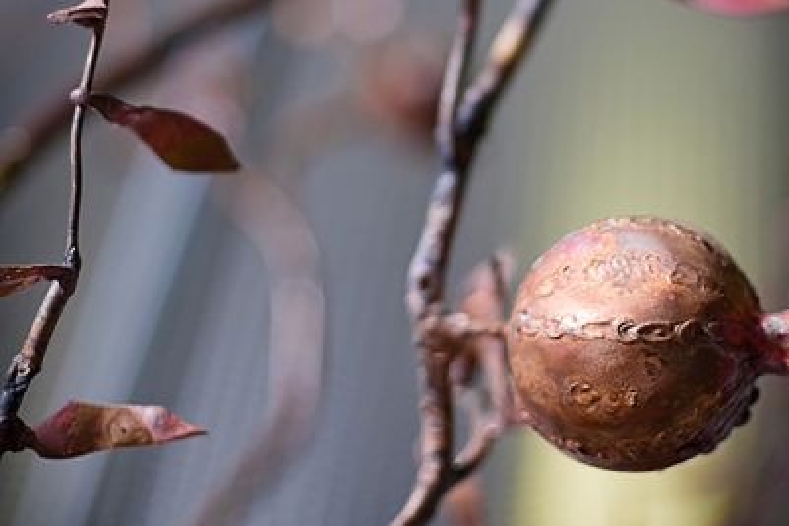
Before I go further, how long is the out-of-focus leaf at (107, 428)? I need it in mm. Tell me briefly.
43 mm.

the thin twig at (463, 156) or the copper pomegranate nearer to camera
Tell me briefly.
The copper pomegranate, I think.

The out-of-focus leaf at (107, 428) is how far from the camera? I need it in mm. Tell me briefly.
Looks like 448 mm.

